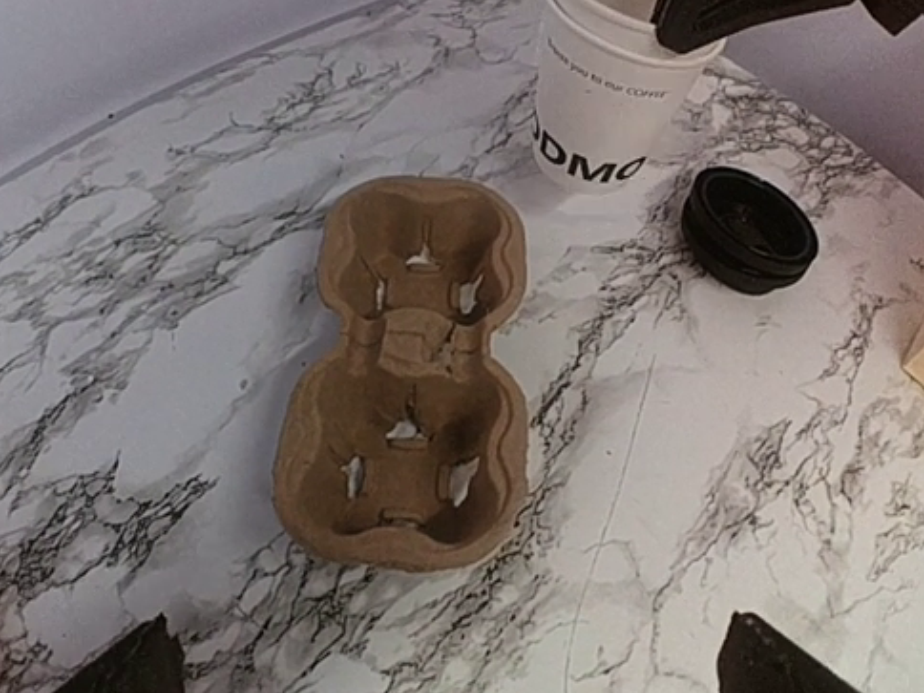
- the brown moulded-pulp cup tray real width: 3.6 inches
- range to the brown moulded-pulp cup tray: 11.9 inches
